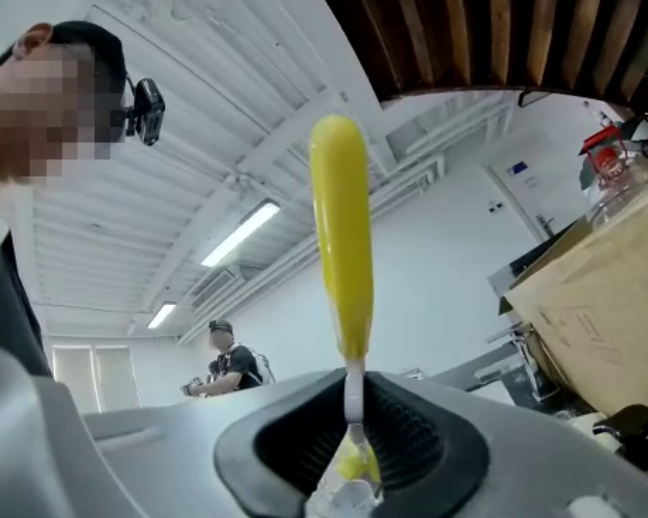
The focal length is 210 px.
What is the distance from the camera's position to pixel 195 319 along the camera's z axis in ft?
13.087

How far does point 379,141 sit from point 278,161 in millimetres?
953

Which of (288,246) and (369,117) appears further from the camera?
(288,246)

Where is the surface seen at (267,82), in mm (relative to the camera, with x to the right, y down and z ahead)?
(-441, -1251, 1281)

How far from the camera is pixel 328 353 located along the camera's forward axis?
2.739 m

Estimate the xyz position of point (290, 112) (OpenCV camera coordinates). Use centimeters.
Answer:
(-30.2, -117.5, 154.3)

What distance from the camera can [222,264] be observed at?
9.897ft

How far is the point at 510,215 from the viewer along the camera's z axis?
182.5cm

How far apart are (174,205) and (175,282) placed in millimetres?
1597

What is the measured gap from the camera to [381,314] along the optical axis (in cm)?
246.0

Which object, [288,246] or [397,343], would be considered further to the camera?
[288,246]

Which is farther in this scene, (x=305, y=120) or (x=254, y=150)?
(x=254, y=150)

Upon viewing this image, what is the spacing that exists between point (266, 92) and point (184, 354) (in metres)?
5.175

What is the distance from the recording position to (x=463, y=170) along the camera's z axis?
2.193 m

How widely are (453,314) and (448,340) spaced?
310 mm

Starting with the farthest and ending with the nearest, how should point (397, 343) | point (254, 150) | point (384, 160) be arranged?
1. point (397, 343)
2. point (384, 160)
3. point (254, 150)

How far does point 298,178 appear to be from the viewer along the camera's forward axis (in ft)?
7.253

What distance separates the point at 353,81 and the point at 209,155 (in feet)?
3.974

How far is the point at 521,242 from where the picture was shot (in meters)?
1.721

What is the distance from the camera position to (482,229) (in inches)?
78.44

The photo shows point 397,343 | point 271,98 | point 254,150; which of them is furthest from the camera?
point 397,343

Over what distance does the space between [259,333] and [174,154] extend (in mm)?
2893

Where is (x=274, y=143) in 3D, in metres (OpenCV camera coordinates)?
(-0.422, -0.942, 1.639)
